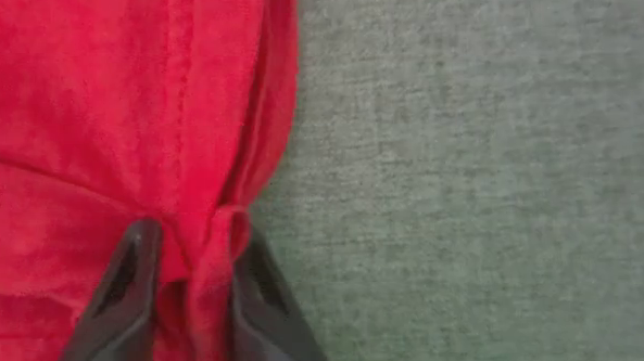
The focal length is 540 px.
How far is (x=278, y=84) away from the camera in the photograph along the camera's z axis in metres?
0.096

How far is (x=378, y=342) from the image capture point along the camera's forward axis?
0.335ft

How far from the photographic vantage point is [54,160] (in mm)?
91

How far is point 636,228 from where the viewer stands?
10.5cm

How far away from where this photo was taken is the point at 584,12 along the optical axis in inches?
4.13

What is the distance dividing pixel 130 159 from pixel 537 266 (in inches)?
2.90

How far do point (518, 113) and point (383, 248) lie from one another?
3.3cm

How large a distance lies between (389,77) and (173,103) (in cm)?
3.9

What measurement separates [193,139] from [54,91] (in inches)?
1.10

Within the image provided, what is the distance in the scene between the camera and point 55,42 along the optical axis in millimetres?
90

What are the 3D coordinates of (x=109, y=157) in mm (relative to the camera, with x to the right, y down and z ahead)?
(-38, -4, 92)

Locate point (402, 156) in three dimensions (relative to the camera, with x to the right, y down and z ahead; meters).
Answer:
(0.014, -0.004, 0.101)

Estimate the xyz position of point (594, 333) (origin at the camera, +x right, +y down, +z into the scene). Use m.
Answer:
(0.046, 0.026, 0.106)

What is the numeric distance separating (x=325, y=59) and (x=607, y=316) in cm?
6.6

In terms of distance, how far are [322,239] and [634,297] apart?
5.4 cm

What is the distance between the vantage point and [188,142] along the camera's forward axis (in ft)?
0.303

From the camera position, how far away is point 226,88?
0.300 feet

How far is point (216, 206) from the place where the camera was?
0.304ft
